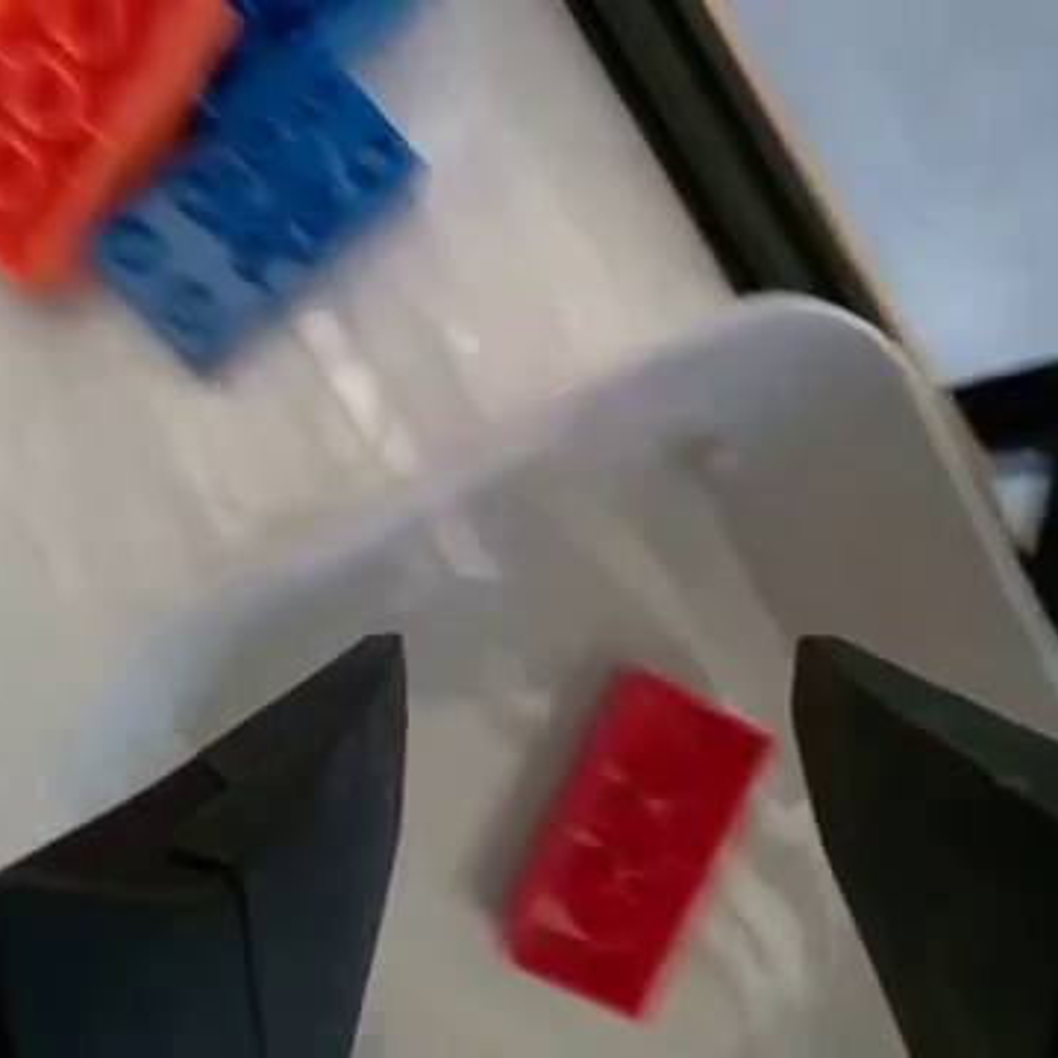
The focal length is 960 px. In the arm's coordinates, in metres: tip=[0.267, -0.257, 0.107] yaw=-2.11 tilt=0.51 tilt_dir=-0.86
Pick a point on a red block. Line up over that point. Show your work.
Red block: pixel (636, 839)
Spot straight below the gripper: (463, 665)
Gap right in the picture ≈ 0.035 m
Gap up in the picture ≈ -0.036 m
Picture right, in the arm's axes = (cos(yaw), sin(yaw)) = (cos(-2.11), sin(-2.11)) = (-0.513, -0.858)
Picture up, in the arm's axes = (-sin(yaw), cos(yaw)) = (0.858, -0.513)
Move = gap right × picture right + gap up × picture up = 0.035 × (-0.513, -0.858) + (-0.036) × (0.858, -0.513) = (-0.049, -0.012) m
Target = tip + move = (0.267, -0.257) + (-0.049, -0.012) = (0.218, -0.269) m
Distance to move = √((-0.049)² + (-0.012)²) = 0.050 m
Lined up already (within 0.02 m)? 0.050 ≥ 0.02, so no
